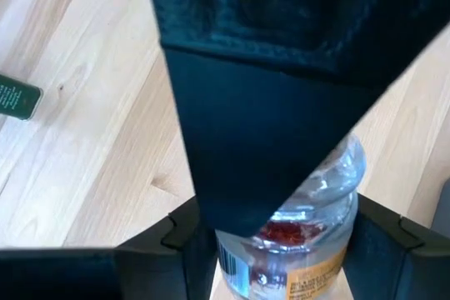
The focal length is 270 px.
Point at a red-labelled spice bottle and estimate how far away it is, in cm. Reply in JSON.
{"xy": [280, 265], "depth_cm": 7.2}
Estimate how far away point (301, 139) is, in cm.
4.3
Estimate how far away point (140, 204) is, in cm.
24.6
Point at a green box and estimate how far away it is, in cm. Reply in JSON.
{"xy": [13, 97], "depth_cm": 19.7}
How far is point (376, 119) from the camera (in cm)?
26.2
